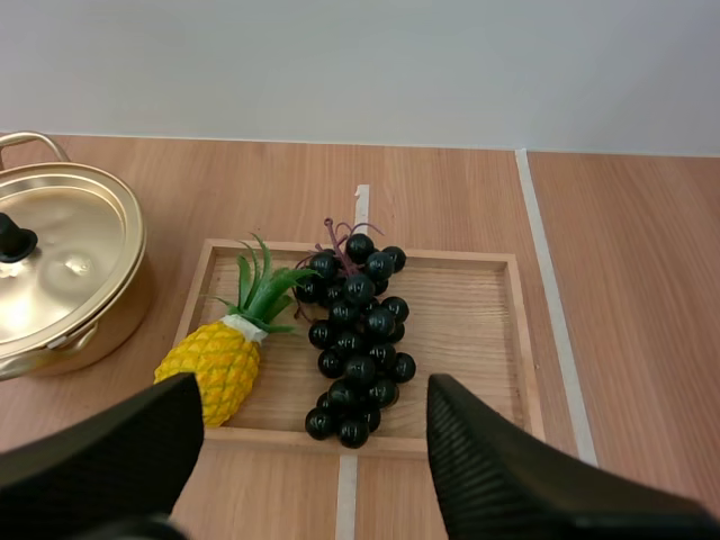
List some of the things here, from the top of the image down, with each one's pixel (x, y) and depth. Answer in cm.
1. gold metal pot: [75, 280], 29.1 cm
2. wooden tray: [467, 321], 34.6 cm
3. black grape bunch: [361, 331], 29.6 cm
4. yellow toy pineapple: [223, 356], 27.1 cm

